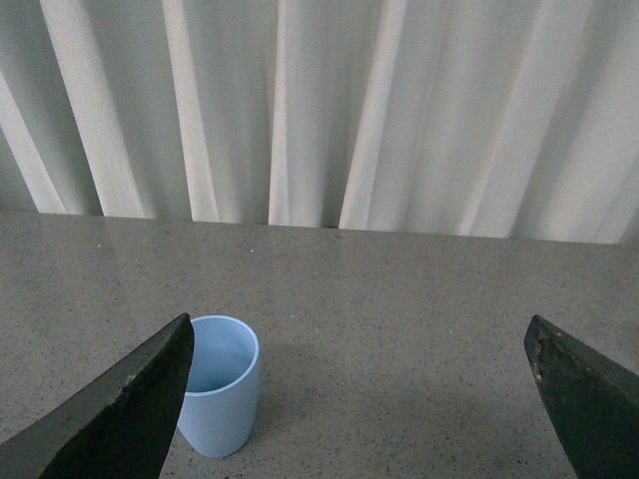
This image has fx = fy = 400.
Checking: how far is the surface at x=57, y=435 from my camera right now?
1. 28mm
2. 61mm
3. 13mm
=> 2
Checking: how far is the surface at x=535, y=118 from my camera right now?
1. 923mm
2. 183mm
3. 539mm
4. 314mm
=> 3
Checking: how far is the surface at x=414, y=387 from my camera right now?
1. 943mm
2. 404mm
3. 617mm
=> 2
Checking: how far is the surface at x=413, y=285 from my camera right now?
1. 547mm
2. 947mm
=> 1
Checking: how far is the surface at x=256, y=441 from my camera right now?
1. 353mm
2. 534mm
=> 1
